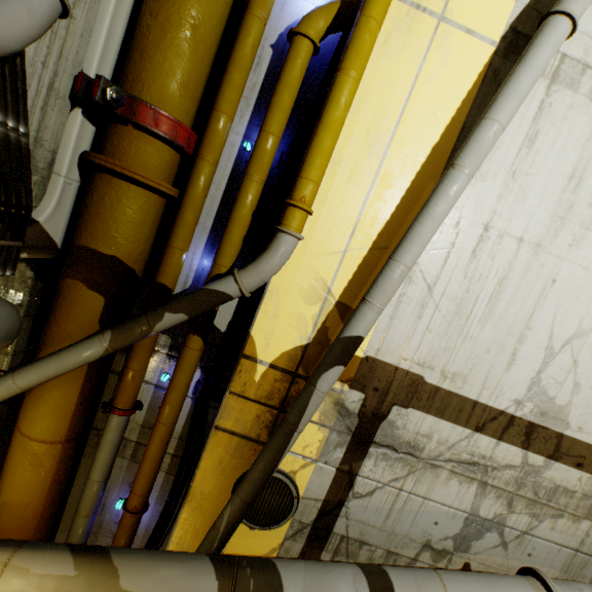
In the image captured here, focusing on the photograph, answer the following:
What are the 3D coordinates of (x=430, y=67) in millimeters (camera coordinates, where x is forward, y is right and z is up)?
(3520, 1390, 2365)

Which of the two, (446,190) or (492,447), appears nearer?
(446,190)

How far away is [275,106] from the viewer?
3.53m

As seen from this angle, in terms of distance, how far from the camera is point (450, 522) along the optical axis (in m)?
4.11

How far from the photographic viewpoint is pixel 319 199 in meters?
3.62

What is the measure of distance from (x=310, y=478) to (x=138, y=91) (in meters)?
4.57

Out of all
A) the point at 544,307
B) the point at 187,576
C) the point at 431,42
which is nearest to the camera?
the point at 187,576

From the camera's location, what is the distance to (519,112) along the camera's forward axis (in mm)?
3606

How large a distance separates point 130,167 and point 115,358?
2370 millimetres

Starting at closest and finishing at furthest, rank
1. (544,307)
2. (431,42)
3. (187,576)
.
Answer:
(187,576) → (431,42) → (544,307)

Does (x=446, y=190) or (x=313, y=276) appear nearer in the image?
(x=446, y=190)

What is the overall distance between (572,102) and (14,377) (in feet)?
21.3

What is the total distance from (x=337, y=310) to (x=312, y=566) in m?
2.54

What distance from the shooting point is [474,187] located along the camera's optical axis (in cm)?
367

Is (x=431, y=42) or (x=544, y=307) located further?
(x=544, y=307)

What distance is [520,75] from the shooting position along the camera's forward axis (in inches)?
119

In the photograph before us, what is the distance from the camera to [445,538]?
163 inches

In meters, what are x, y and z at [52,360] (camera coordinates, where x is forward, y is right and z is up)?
(3.28, -2.46, -0.66)

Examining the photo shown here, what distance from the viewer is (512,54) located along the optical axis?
3541 mm

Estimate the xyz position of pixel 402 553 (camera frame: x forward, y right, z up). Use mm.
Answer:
(4133, 1368, -3326)

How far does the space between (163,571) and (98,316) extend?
251 centimetres

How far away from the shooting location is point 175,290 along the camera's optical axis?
4095 mm

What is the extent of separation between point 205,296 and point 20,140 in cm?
188
